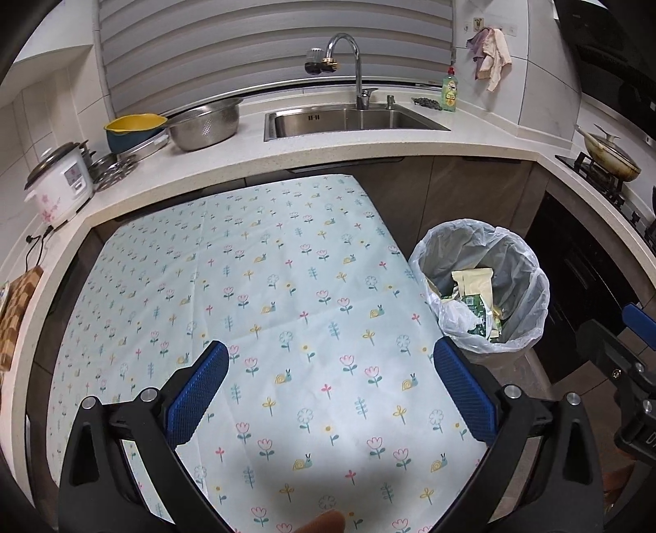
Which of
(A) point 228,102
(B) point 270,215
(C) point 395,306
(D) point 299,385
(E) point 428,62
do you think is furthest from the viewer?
(E) point 428,62

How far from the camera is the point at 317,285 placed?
0.341 m

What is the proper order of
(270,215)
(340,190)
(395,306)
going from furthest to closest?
(340,190) > (270,215) > (395,306)

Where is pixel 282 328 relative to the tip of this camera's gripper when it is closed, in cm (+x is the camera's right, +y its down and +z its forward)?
(-5.6, 4.0, 16.7)

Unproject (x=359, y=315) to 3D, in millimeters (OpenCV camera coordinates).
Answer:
(37, 60, 303)

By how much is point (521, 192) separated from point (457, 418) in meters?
0.980

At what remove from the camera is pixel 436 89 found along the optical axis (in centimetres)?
97.2

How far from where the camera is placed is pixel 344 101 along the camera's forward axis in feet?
3.059

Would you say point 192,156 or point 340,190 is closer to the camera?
point 340,190

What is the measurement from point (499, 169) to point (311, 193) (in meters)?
0.666

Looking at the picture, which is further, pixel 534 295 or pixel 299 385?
pixel 534 295

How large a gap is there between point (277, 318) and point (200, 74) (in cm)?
107.9

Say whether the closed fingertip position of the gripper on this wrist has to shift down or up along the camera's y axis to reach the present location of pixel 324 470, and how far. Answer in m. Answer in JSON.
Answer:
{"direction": "down", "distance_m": 0.159}

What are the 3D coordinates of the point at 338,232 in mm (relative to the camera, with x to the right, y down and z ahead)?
(15, -55, 415)

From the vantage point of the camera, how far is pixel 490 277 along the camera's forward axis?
0.425 metres

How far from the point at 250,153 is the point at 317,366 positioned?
1.658 feet

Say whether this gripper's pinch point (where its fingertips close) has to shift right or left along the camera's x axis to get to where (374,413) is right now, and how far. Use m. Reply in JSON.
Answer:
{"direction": "right", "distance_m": 0.046}

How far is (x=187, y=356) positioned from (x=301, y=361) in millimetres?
150

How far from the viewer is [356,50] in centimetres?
67.8

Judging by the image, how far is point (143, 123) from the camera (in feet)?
2.370

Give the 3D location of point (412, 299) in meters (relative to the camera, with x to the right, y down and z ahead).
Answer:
(0.108, 0.043, 0.313)

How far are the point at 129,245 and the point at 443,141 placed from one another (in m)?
0.836

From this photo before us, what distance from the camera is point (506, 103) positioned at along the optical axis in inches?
27.12

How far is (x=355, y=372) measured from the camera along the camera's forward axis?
0.833ft

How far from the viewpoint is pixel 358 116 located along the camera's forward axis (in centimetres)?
89.8

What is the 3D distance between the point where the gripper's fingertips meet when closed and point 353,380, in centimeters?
14.8

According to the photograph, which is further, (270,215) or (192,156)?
(192,156)
